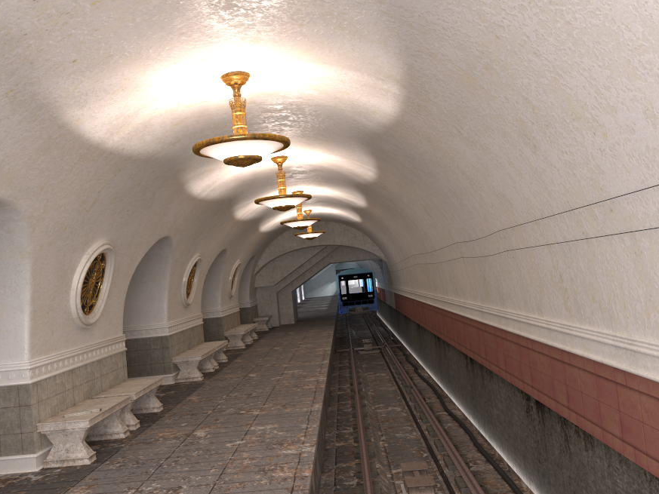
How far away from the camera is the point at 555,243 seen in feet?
19.2

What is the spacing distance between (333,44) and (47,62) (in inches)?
92.2

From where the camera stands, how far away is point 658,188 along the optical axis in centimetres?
377

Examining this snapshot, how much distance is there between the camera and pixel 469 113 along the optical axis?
574 cm

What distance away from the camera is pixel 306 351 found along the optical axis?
56.3ft

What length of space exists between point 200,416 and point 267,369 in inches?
178

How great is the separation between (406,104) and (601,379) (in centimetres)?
312

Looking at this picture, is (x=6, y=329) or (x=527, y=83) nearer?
(x=527, y=83)

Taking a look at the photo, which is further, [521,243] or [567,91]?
[521,243]

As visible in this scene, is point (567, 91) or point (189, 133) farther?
point (189, 133)

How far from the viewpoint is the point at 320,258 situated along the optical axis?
27.6m

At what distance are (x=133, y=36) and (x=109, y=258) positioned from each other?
4743mm

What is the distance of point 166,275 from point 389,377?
26.6ft

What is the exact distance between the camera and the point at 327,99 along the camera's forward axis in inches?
303

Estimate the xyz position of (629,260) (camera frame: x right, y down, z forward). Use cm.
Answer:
(198, 9, 449)

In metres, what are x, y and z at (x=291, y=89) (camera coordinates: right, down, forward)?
(-0.43, -1.76, 7.46)

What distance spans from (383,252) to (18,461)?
18.9 m

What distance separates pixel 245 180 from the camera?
13.1 m

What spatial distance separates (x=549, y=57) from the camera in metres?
3.93

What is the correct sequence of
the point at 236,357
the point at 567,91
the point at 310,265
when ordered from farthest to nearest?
the point at 310,265
the point at 236,357
the point at 567,91

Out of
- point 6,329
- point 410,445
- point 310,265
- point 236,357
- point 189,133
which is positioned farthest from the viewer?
point 310,265

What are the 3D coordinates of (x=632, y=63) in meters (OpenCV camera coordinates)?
(1.48, -0.90, 3.30)

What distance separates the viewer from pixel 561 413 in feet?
21.5
